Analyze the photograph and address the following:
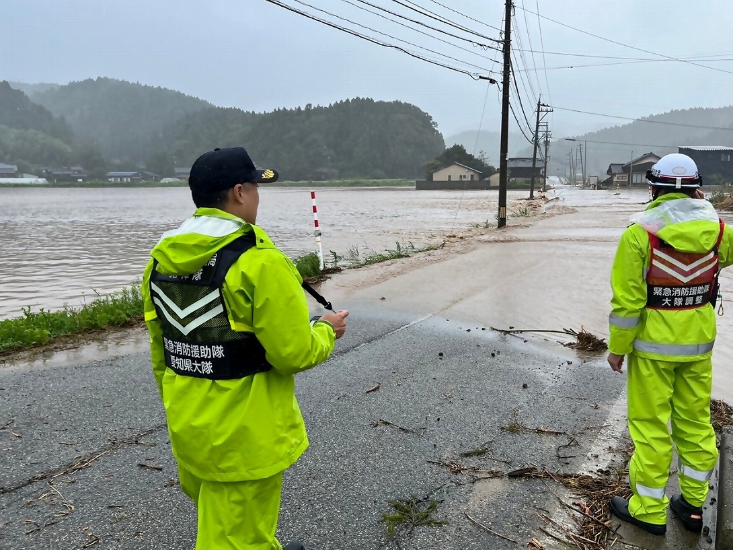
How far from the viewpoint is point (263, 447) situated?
1984 mm

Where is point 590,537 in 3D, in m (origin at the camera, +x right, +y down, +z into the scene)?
(1.15, 1.34, 2.77)

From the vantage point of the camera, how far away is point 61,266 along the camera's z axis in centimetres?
1460

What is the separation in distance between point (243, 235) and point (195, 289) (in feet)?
0.85

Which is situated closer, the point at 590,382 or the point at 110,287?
the point at 590,382

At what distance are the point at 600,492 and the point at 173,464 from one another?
104 inches

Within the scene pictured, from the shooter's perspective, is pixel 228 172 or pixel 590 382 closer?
pixel 228 172

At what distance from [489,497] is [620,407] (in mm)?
1857

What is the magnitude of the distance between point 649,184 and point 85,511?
12.3 feet

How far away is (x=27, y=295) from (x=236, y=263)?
445 inches

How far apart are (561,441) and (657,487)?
3.47 feet

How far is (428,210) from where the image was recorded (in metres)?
37.2

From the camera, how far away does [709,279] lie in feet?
9.18

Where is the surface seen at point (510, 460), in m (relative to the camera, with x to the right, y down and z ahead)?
(0.96, 1.23, 3.59)

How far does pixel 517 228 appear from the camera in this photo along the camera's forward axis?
2086 centimetres

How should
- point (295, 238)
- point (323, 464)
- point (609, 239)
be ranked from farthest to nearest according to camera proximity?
point (295, 238), point (609, 239), point (323, 464)

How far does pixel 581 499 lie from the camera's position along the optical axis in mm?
3114

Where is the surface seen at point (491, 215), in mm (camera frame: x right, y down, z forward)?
(7177, -3410, 30618)

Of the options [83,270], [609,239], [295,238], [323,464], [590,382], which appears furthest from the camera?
[295,238]

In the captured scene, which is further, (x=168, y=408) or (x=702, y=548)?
(x=702, y=548)

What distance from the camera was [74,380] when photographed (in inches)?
201

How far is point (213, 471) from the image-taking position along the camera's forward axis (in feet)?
6.51

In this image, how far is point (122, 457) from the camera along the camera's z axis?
12.0ft
